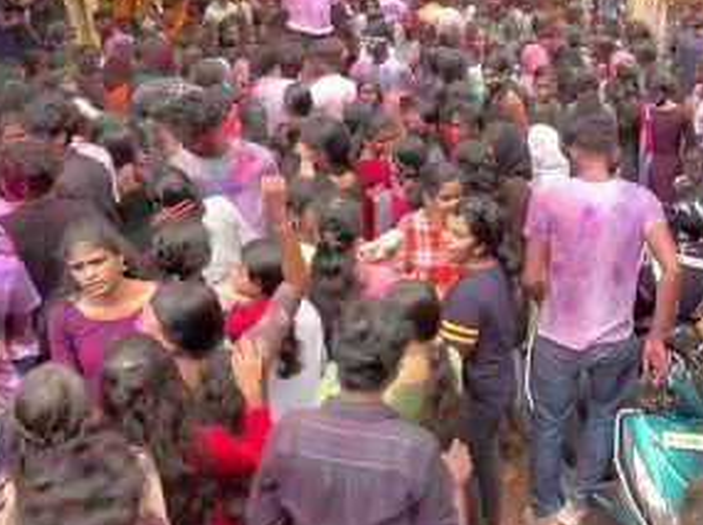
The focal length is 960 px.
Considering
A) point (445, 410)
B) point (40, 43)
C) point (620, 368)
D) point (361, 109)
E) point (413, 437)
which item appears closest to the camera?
point (413, 437)

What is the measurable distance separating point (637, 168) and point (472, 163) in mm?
2972

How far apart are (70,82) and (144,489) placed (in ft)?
17.1

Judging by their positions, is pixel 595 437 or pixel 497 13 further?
pixel 497 13

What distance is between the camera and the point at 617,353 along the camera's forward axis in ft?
13.4

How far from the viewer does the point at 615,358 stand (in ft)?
13.5

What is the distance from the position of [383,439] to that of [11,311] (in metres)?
1.68

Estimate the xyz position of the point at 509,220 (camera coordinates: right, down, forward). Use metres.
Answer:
(0.79, -0.21, 4.77)

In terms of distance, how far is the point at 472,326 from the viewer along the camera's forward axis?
383 cm

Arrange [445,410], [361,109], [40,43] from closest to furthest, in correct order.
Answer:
[445,410] < [361,109] < [40,43]

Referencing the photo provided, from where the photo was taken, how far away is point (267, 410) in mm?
3346

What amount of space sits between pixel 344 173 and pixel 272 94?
5.85 feet

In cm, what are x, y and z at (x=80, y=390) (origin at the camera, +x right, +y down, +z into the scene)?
(-66, 31, 257)

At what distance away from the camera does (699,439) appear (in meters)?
4.26

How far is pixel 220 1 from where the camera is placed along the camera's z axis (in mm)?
10305

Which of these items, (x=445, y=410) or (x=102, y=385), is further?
(x=445, y=410)

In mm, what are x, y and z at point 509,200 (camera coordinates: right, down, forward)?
(794, -308, 4793)

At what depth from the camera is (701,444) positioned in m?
4.25

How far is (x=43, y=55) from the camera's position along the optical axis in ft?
28.0

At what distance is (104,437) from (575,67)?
5470 millimetres

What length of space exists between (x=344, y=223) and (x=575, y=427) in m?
1.88

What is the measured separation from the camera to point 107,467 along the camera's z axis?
2.11 meters
